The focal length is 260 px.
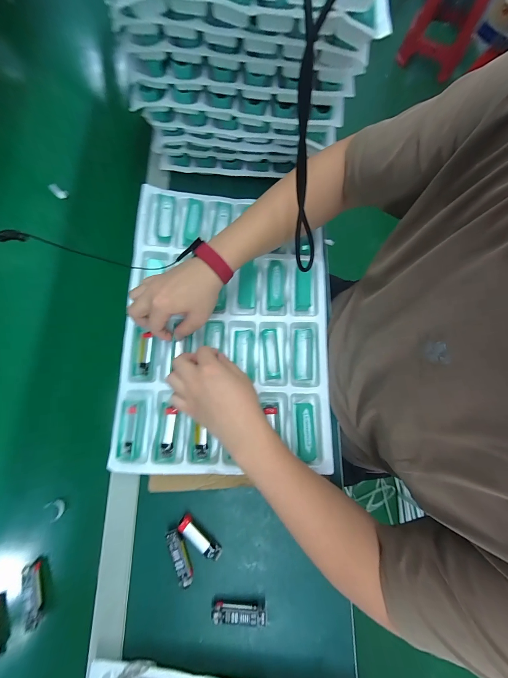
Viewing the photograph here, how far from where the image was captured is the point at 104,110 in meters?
1.044

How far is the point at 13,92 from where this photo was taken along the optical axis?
0.770m

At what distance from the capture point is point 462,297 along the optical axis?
0.702 ft

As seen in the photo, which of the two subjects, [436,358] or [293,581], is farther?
[293,581]

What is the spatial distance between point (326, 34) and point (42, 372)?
2.275 feet

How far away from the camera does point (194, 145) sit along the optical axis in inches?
17.91

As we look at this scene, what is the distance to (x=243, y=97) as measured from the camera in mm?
380

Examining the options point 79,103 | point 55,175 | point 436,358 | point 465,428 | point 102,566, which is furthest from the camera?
point 79,103

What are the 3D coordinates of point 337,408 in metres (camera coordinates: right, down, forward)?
(0.133, 0.112, 0.415)

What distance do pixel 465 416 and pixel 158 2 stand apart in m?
0.514

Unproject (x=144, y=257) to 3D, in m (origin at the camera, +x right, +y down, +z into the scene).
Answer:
(-0.183, -0.135, 0.434)

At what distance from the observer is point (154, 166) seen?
480 millimetres

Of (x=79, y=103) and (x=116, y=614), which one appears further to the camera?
(x=79, y=103)

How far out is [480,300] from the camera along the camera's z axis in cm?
20.1

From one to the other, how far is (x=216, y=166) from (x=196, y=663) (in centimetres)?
74.5

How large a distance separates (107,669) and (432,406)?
48.2cm

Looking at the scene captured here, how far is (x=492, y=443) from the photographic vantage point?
0.181m

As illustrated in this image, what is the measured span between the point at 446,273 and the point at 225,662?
51.0 cm

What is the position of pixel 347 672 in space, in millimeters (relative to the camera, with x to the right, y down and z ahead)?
(121, 430, 335)

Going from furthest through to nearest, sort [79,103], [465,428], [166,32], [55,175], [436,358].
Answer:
[79,103] → [55,175] → [166,32] → [436,358] → [465,428]

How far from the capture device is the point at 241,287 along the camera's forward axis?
0.461m

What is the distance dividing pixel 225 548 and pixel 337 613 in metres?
0.199

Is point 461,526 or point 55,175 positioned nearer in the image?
point 461,526
